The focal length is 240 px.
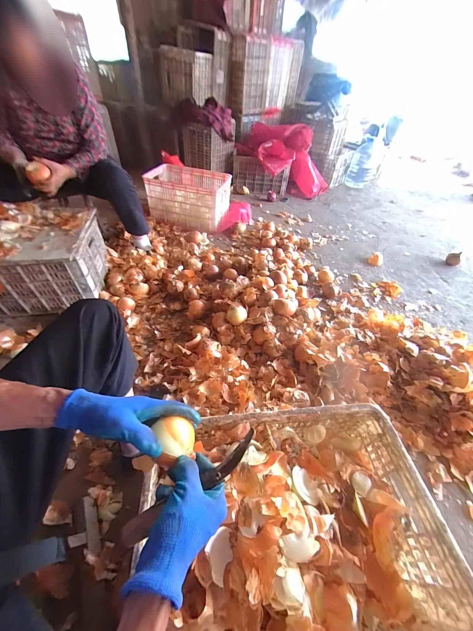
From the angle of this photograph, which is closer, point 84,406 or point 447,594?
point 84,406

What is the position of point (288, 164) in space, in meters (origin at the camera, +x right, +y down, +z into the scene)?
(0.311, -0.901, 1.422)

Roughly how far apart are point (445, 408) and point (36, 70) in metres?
1.519

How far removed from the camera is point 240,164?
4.545ft

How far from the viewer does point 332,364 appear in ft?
2.577

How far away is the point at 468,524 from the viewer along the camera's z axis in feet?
1.861

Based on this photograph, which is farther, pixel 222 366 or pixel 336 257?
pixel 336 257

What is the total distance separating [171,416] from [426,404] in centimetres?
75.7

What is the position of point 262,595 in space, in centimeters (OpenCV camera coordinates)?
(3.7, 40.0, 34.0)

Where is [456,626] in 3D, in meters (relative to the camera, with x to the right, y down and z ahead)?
(0.330, 0.467, 0.358)

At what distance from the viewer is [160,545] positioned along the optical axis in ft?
0.801

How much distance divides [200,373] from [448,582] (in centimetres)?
64.6

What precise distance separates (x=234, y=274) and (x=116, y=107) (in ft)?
3.545

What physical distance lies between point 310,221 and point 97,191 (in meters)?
1.142

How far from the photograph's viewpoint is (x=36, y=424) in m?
0.320

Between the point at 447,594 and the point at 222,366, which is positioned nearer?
the point at 447,594

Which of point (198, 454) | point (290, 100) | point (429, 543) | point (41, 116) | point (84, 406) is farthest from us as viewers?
point (290, 100)

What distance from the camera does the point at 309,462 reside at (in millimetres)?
492

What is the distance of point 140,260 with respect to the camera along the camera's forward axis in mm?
1057

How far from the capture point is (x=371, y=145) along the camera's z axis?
4.789ft

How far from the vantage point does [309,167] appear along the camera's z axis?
150.5 cm

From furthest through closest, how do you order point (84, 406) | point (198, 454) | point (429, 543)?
point (429, 543) → point (198, 454) → point (84, 406)

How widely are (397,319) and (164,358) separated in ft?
2.835
